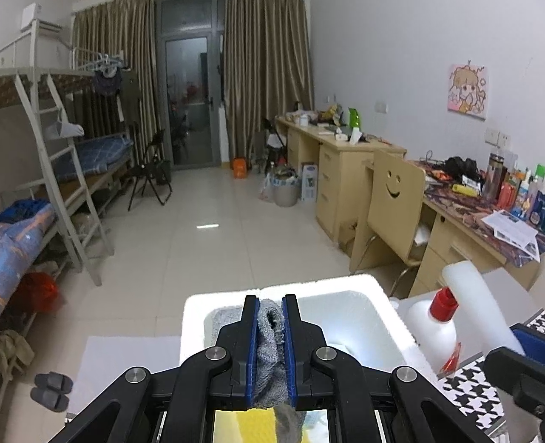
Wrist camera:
Query: Could you estimate how far the open white foam box at (361, 282) is from the camera? Measure in cm. Roughly is fine. Just the number.
Result: 23
Query: Give me the direct distance from the grey sock at (271, 347) to pixel (188, 148). Measure in cm. Roughly is fine. Just the number.
Result: 381
Query: Could you figure out which of pixel (193, 254) and the grey sock at (271, 347) is farther away?
Result: pixel (193, 254)
Query: What's the depth to the yellow cloth at (259, 436)? Measure in cm. Roughly is fine. Just the number.
Result: 20
Query: Checking: how far is pixel (84, 309) from my camera right now? Measure in cm. Roughly is fine. Just the number.
Result: 126
Query: Who's closer to the camera, pixel (124, 220) or pixel (188, 148)?
Result: pixel (124, 220)
